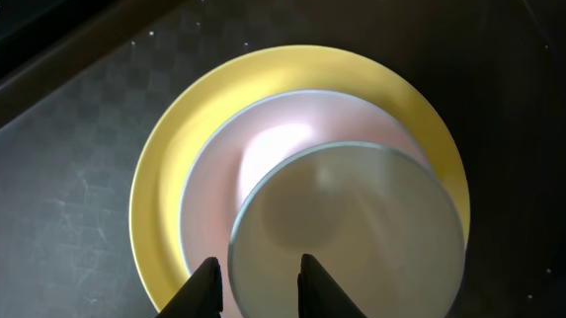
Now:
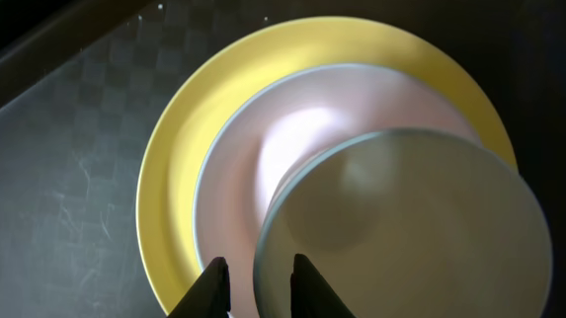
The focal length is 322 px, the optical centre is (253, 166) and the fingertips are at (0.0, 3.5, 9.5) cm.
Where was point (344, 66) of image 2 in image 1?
[316, 92]
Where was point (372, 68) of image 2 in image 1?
[340, 94]
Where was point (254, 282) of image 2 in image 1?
[229, 277]
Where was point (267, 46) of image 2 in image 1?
[247, 71]
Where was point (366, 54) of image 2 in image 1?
[336, 81]
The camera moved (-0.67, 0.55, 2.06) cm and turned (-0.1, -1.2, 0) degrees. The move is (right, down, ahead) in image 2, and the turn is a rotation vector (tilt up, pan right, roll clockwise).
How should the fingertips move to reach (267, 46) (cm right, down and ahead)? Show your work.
Match in image 1: (247, 71)
Lens distortion: small
Corrected for the turn = (247, 71) rotated by (0.1, 1.2, 0) degrees = (254, 70)
Shift in y = 70 − 46 = 24 px
Pixels from centre = 70 − 166 = -96 px
Depth = (focal length × move down − pixels from centre × move ahead) / shift = (322 × 0.55 − (-96) × 2.06) / 24 = (177.1 − (-197.76)) / 24 = 374.86 / 24 = 15.6 cm
Right of the camera = (x − centre x) × depth / focal length = (267 − 253) × 15.6 / 322 = 0.7 cm
Down from the camera = (y − centre y) × depth / focal length = (46 − 166) × 15.6 / 322 = -5.8 cm
From the fingertips = (right, down, depth) − fingertips = (0.7, -5.8, 15.6) − (0.0, 3.5, 9.5) = (0.7, -9.3, 6.1) cm
Is that point where the fingertips would close? no
